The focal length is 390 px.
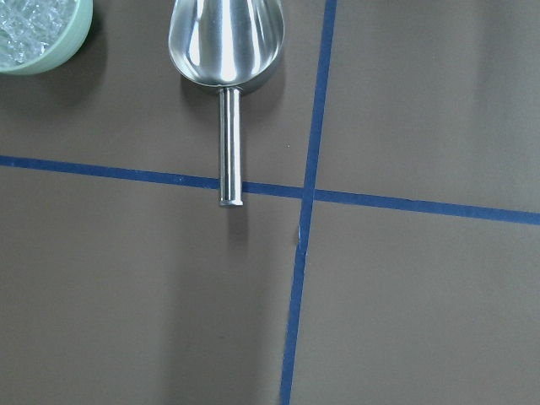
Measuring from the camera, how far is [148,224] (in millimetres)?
364

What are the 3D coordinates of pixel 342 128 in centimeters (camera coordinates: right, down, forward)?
(6.3, -6.5, 34.8)

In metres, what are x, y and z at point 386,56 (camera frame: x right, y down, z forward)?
(0.102, -0.129, 0.346)

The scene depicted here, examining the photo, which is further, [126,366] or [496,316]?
[126,366]

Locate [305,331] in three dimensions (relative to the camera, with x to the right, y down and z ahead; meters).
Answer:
(0.030, 0.116, 0.347)

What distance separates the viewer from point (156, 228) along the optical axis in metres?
0.363

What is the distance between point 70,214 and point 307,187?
0.226 metres

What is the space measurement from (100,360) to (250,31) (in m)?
0.328

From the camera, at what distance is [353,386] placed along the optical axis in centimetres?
34.2

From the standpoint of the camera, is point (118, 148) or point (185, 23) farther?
point (118, 148)

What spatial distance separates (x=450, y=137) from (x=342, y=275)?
153mm

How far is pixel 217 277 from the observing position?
0.356 meters

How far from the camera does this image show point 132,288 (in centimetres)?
36.4

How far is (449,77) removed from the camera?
34.0 centimetres

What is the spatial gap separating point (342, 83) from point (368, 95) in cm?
2.5

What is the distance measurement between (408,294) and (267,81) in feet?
0.746

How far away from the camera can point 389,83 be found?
1.133ft

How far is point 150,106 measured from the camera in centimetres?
36.6

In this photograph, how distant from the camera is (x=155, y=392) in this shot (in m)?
0.359

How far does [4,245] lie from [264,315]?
10.27 inches

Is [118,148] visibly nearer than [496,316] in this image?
No
